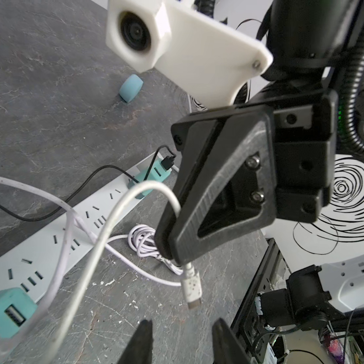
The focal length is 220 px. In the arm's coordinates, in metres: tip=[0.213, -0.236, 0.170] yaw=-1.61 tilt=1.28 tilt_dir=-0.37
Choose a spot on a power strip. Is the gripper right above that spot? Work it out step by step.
Power strip: at (46, 259)
Where the gripper would land: (37, 352)
Offset right in the image ≈ -0.026 m (measured parallel to the ground, though from here the point appears right of the landing spot)
Offset up in the image ≈ 0.060 m
Image right, in the arm's axes = (cos(yaw), sin(yaw)) = (cos(-1.61), sin(-1.61)) = (-0.039, -0.999)
Image up, in the arm's axes = (-sin(yaw), cos(yaw)) = (0.999, -0.039)
Move = offset right × image right + offset up × image up = -0.026 × (-0.039, -0.999) + 0.060 × (0.999, -0.039) = (0.061, 0.024) m
Goal = tip + move = (0.213, -0.236) + (0.061, 0.024) = (0.274, -0.212) m
Distance to move = √(0.061² + 0.024²) = 0.066 m
Lined up (within 0.02 m)? 0.066 ≥ 0.02, so no
